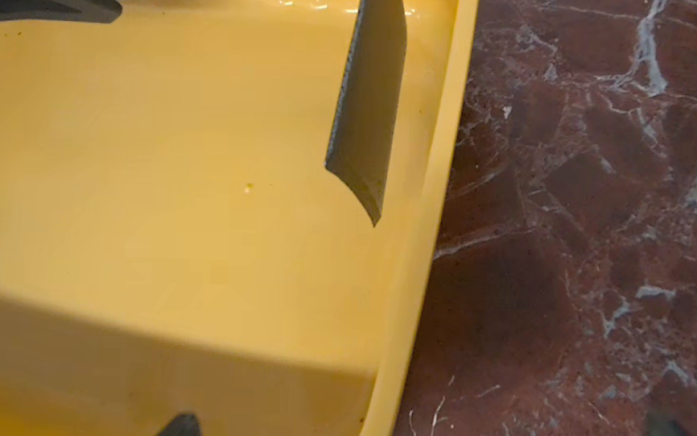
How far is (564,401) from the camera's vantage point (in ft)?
0.71

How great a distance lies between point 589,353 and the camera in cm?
21.7

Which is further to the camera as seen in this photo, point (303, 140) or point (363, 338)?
point (303, 140)

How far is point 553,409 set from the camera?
216 millimetres

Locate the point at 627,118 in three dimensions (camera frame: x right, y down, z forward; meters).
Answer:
(0.132, -0.043, 0.238)

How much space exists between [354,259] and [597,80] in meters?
0.14

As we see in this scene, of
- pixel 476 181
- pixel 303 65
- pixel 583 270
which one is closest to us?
pixel 583 270

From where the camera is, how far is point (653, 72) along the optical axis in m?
0.24

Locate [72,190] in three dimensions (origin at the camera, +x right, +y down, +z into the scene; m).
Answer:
(-0.146, -0.017, 0.316)

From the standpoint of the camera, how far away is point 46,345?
29.0 centimetres

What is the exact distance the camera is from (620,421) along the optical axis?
0.21 metres

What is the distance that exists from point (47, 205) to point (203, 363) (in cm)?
13.0

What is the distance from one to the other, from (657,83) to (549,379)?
0.14 meters

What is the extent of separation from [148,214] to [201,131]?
0.05m

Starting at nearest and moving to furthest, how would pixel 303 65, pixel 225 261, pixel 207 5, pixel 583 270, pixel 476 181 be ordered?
pixel 583 270 → pixel 476 181 → pixel 225 261 → pixel 303 65 → pixel 207 5

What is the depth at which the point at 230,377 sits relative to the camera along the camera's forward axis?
10.15 inches

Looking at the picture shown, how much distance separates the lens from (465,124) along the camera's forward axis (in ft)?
0.86

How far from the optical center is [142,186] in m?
0.30

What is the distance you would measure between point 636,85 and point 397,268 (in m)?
0.14

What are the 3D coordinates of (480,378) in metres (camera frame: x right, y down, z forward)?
(0.055, 0.059, 0.228)

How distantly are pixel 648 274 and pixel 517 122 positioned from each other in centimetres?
8.6

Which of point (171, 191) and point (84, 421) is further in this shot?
point (171, 191)

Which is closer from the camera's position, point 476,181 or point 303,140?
point 476,181
